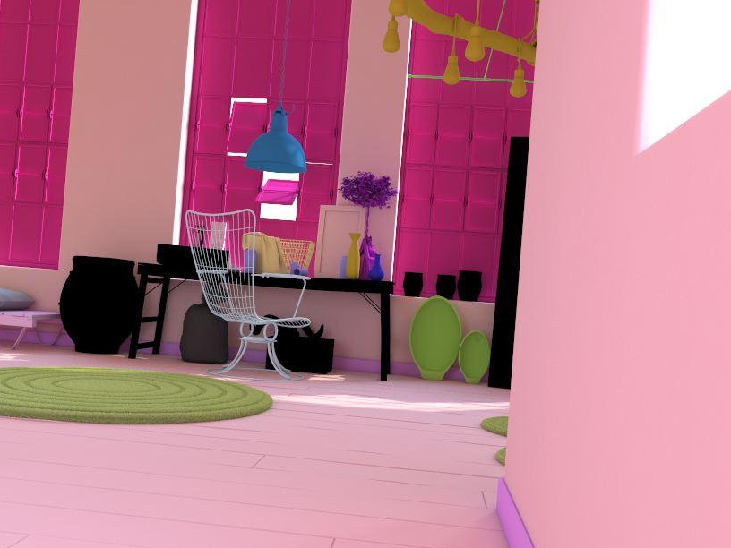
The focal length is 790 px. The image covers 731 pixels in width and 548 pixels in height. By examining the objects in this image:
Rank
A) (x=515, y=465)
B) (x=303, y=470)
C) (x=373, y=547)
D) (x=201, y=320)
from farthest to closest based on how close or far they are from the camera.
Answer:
(x=201, y=320), (x=303, y=470), (x=515, y=465), (x=373, y=547)

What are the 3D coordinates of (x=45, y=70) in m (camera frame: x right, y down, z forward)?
(-3.14, -2.00, 7.71)

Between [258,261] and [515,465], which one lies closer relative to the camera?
[515,465]

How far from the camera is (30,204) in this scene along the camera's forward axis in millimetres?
7674

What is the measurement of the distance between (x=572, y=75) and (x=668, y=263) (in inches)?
38.2

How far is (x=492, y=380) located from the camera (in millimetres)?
6694

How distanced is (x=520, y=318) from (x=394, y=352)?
15.3 feet

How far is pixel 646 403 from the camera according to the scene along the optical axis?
3.51 ft

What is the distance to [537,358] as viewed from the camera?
82.3 inches

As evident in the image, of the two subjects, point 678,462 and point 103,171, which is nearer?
point 678,462

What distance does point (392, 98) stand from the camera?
7.23 metres

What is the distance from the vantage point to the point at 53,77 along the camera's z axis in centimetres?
770

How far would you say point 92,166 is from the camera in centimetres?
742

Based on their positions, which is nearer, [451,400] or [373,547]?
[373,547]

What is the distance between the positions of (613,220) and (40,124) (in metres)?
7.42

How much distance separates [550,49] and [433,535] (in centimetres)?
143

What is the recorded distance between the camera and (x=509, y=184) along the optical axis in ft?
23.1

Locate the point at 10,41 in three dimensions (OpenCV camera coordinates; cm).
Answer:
(-350, -229, 775)

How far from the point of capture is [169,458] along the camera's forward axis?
9.85 feet

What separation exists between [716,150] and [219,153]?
6962 mm

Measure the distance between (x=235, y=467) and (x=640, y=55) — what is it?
86.0 inches

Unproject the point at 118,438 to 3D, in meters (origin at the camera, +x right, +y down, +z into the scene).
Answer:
(-1.04, 0.69, 3.29)

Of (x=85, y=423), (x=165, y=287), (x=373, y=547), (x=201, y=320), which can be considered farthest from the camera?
(x=165, y=287)
